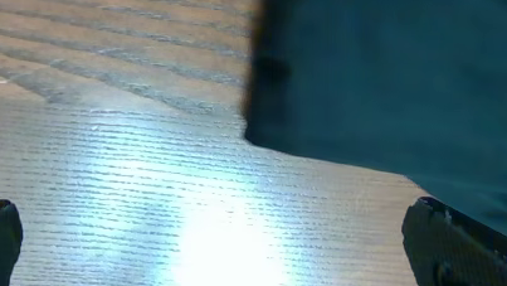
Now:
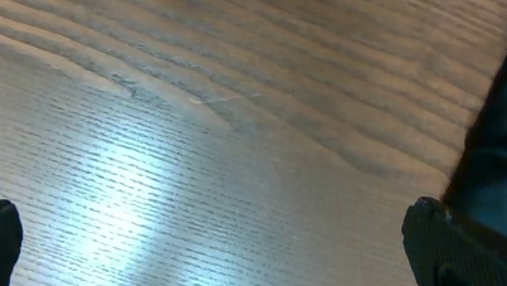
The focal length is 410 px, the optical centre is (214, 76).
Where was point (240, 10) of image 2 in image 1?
out of view
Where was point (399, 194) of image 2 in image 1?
[239, 128]
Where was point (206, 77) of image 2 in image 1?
[3, 54]
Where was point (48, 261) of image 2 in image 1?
out of view
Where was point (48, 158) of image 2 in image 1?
out of view
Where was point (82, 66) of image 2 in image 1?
out of view
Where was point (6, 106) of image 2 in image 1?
out of view
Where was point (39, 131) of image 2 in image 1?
out of view
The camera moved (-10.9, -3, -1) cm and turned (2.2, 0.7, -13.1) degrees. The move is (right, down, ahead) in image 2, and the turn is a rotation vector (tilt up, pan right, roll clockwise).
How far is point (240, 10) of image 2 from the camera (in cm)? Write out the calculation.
Match in image 1: out of view, so can't triangulate
Depth: about 22.6 cm
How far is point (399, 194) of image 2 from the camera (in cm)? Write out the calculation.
Match in image 1: (239, 128)
Lens distortion: small
Corrected for the turn = (239, 128) rotated by (-2.2, -0.7, 13.1) degrees = (220, 148)
Shift in x = 220 - 399 = -179 px
Pixels from centre = 220 - 214 = 6 px
Depth = (focal length * move right - pixels from centre * move ahead) / shift = (410 * (-10.9) - 6 * (-1)) / (-179) = (-4469 - (-6)) / (-179) = -4463 / (-179) = 24.9 cm
